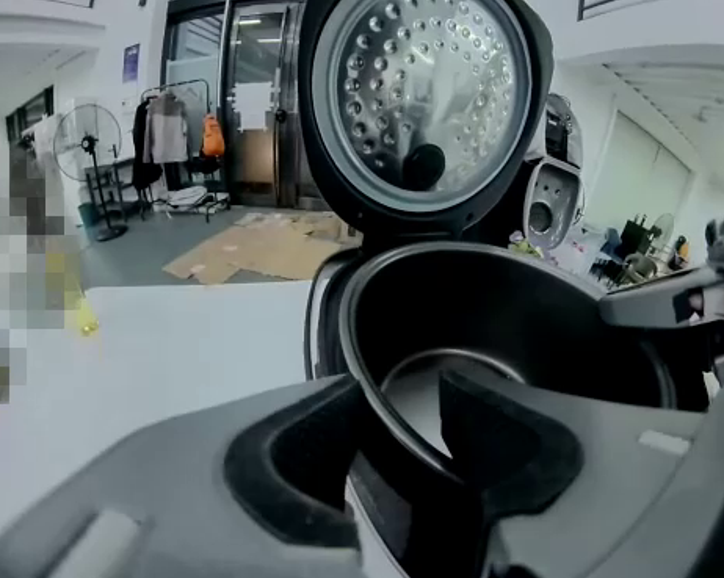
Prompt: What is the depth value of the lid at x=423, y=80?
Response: approx. 0.15 m

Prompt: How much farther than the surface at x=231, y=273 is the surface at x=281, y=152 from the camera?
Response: approx. 0.74 m

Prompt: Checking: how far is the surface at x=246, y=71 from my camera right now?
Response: approx. 1.89 m

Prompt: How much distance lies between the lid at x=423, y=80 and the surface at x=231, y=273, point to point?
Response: approx. 1.89 m

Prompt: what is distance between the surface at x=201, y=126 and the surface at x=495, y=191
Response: approx. 3.30 m

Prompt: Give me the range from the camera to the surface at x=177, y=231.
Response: approx. 2.19 m

